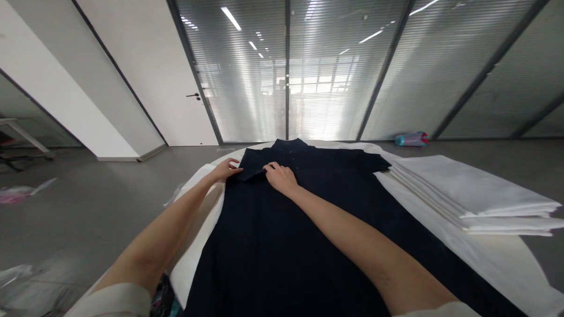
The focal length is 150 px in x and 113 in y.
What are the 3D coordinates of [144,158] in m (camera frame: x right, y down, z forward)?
(-2.134, -0.003, 2.147)

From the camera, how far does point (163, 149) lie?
7.959 ft

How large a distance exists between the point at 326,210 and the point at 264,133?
5.068m

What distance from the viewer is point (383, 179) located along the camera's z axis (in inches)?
18.49

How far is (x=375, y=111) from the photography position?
2.124 meters

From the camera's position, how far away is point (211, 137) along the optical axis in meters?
2.215

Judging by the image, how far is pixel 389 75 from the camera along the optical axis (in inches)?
82.29

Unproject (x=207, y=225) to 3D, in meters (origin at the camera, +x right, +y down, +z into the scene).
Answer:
(-0.169, 0.200, 0.327)

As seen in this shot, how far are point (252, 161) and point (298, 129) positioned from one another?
375.5 centimetres

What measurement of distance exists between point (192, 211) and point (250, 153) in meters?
0.336

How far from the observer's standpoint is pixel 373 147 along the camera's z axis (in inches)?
25.52

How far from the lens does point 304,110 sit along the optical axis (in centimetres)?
406.2

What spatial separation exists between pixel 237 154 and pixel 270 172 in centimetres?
28.4

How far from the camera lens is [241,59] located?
9.147 feet

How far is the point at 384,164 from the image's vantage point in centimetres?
54.3

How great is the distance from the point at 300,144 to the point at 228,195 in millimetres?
431

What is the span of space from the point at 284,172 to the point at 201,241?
0.276m

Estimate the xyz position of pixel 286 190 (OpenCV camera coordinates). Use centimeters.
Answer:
(1.1, 11.2, 39.8)
